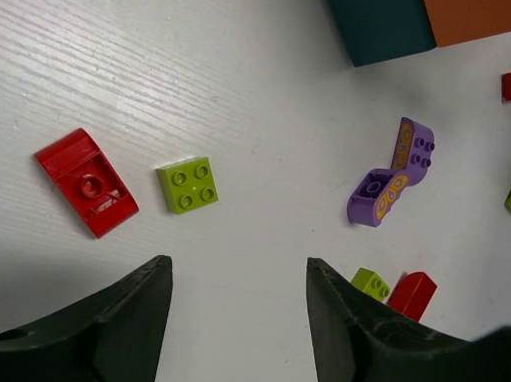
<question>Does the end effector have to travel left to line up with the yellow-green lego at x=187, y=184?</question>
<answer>Yes</answer>
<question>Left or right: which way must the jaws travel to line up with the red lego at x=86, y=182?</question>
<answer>Left</answer>
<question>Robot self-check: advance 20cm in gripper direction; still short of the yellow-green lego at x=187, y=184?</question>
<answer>No</answer>
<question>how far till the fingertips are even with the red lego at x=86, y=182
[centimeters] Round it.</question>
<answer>Around 8cm</answer>
